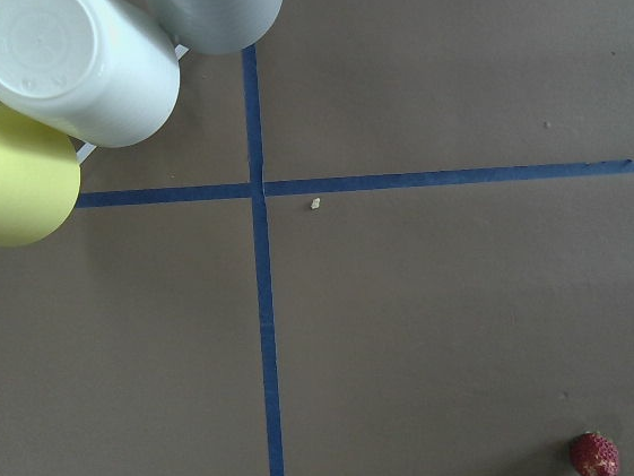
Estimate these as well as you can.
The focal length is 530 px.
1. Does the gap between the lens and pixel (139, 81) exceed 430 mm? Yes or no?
No
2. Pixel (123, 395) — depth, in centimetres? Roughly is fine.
35 cm
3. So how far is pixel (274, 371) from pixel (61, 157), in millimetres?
192 mm
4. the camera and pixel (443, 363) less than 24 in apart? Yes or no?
Yes
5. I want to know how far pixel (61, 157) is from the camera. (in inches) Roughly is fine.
10 in
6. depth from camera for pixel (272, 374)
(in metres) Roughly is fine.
0.36 m
